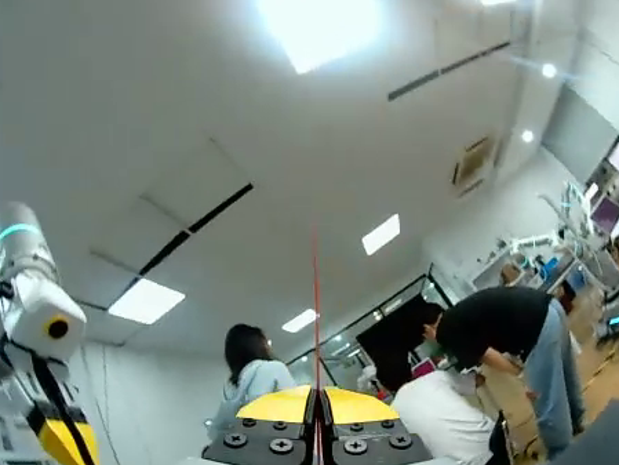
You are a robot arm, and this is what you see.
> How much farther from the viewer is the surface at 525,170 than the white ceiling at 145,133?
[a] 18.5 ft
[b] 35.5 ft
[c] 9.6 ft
c
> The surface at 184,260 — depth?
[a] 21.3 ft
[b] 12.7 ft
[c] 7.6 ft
c
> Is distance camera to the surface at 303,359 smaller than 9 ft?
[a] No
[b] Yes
a
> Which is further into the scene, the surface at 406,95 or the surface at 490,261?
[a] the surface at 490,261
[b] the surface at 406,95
a
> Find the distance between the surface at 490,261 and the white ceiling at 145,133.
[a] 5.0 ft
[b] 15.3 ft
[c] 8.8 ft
b
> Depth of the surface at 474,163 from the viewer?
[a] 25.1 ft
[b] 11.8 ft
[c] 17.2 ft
b
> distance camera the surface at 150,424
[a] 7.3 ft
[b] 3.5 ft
a
